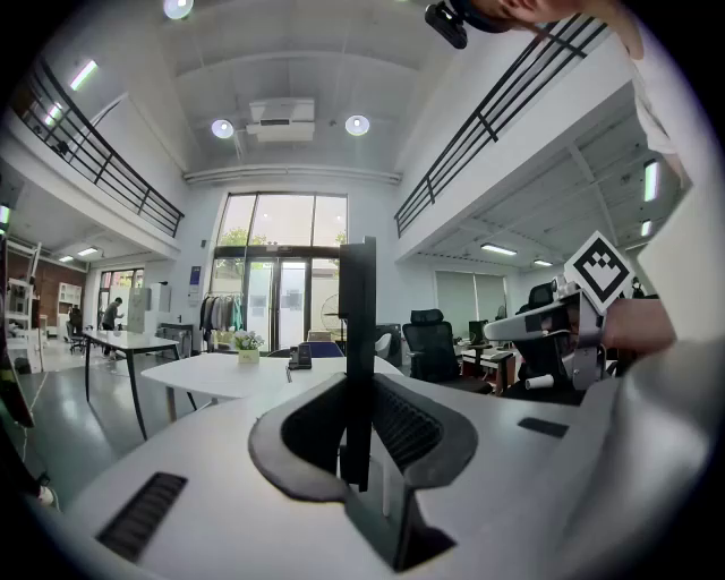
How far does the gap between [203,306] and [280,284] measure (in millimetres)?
1862

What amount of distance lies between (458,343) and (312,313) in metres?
3.744

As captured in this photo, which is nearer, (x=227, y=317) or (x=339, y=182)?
(x=227, y=317)

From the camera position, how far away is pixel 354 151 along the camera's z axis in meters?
4.100

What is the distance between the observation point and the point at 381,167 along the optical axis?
4274 mm

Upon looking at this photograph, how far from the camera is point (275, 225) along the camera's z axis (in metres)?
4.175

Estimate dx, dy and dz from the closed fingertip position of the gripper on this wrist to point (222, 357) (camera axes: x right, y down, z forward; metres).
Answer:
(-0.895, 0.392, 0.792)

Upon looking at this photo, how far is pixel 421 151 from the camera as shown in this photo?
3104mm

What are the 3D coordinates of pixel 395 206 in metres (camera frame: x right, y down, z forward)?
(1.070, -2.366, 4.547)

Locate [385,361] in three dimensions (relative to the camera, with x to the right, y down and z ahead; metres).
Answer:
(0.153, 0.407, 0.909)

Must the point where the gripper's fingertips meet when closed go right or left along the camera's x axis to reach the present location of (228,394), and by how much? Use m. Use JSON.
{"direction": "left", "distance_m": 0.454}

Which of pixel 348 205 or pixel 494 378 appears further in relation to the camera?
pixel 348 205

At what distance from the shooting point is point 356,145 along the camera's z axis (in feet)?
12.811

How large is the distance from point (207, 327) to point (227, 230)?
2659mm

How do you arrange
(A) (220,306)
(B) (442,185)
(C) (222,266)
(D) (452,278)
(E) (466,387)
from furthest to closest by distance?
1. (D) (452,278)
2. (C) (222,266)
3. (A) (220,306)
4. (B) (442,185)
5. (E) (466,387)

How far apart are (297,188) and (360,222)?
6.966 feet

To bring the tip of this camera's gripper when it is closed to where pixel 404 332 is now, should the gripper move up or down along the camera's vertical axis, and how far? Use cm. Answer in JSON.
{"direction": "down", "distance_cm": 37.5}

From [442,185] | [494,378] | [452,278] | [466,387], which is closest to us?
[466,387]

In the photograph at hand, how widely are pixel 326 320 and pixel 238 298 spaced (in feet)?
7.283

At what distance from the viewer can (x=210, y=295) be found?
3501mm

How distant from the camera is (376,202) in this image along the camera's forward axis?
14.661 ft

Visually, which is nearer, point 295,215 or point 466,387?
point 466,387

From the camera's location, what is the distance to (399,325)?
3234 mm

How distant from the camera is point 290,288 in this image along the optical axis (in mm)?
4003

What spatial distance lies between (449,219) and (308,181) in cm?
388.5

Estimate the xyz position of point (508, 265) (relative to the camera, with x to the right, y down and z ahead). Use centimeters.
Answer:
(536.4, -85.4, 496.2)

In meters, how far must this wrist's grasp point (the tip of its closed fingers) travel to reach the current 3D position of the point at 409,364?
3.768
